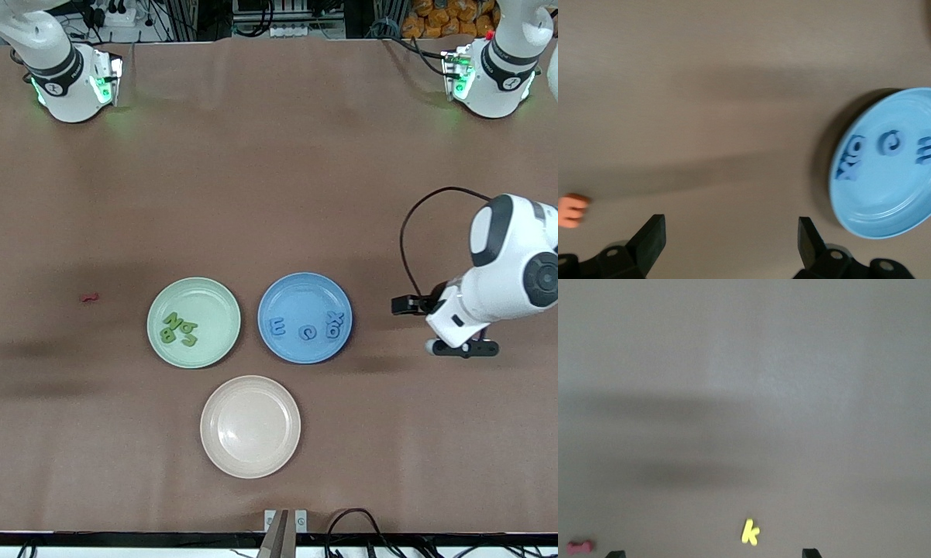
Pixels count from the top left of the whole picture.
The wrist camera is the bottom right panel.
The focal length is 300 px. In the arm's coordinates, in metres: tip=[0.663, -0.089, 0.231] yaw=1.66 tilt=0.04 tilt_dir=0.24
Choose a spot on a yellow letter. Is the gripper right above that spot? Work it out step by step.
Yellow letter: pixel (750, 532)
Spot straight below the gripper: (723, 463)
Offset right in the picture ≈ 0.035 m
Offset up in the picture ≈ -0.094 m
Picture right, in the arm's axes = (cos(yaw), sin(yaw)) = (cos(1.66), sin(1.66)) = (-0.089, 0.996)
Picture up, in the arm's axes = (-sin(yaw), cos(yaw)) = (-0.996, -0.089)
Move = offset right × picture right + offset up × picture up = 0.035 × (-0.089, 0.996) + (-0.094) × (-0.996, -0.089) = (0.091, 0.043) m
Goal = tip + move = (0.663, -0.089) + (0.091, 0.043) = (0.754, -0.046) m
Length of the move = √(0.091² + 0.043²) = 0.101 m
Lined up (within 0.02 m)? 0.101 ≥ 0.02, so no
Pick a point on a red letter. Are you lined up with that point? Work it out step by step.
Red letter: pixel (579, 548)
Spot straight below the gripper: (723, 463)
Offset right in the picture ≈ -0.198 m
Offset up in the picture ≈ -0.113 m
Picture right, in the arm's axes = (cos(yaw), sin(yaw)) = (cos(1.66), sin(1.66)) = (-0.089, 0.996)
Picture up, in the arm's axes = (-sin(yaw), cos(yaw)) = (-0.996, -0.089)
Move = offset right × picture right + offset up × picture up = -0.198 × (-0.089, 0.996) + (-0.113) × (-0.996, -0.089) = (0.130, -0.187) m
Goal = tip + move = (0.663, -0.089) + (0.130, -0.187) = (0.793, -0.276) m
Length of the move = √(0.130² + (-0.187)²) = 0.228 m
Lined up (within 0.02 m)? 0.228 ≥ 0.02, so no
